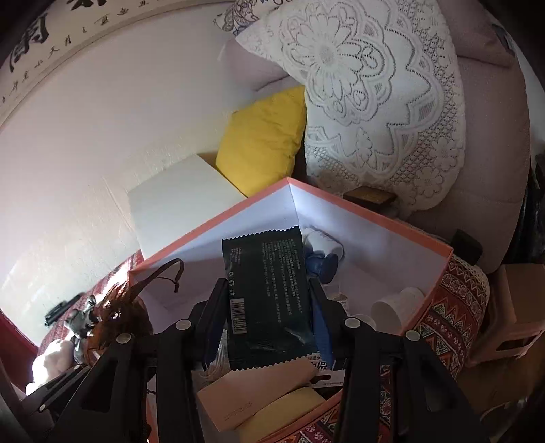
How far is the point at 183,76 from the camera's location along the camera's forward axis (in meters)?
0.589

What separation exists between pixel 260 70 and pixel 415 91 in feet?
1.636

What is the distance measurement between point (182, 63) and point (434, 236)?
38.30 inches

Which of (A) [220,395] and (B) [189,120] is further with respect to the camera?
(B) [189,120]

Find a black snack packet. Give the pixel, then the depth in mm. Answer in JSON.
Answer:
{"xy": [268, 293], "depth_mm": 110}

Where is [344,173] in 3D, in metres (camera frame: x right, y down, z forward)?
(0.194, -0.146, 0.496)

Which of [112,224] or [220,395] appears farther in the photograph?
[112,224]

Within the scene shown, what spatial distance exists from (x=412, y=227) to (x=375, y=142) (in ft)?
0.660

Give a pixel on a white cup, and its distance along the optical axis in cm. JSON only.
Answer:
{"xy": [399, 306], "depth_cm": 20.4}

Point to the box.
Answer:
(375, 212)

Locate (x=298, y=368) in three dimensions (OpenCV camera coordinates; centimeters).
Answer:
(2.8, 12.7, 16.3)

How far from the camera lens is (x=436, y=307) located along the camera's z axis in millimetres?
229

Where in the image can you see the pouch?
[115, 317]

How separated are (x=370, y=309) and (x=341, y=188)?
35.0 cm

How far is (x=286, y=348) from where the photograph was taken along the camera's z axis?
9.4 centimetres

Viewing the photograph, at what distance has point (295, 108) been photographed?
483 millimetres

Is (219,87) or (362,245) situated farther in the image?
(219,87)

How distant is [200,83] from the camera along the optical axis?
0.635 meters

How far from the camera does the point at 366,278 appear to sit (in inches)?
12.12

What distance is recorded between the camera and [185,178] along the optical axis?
0.647m

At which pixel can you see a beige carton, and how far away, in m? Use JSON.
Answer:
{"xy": [255, 392], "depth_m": 0.149}

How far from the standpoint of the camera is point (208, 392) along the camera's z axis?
6.19 inches
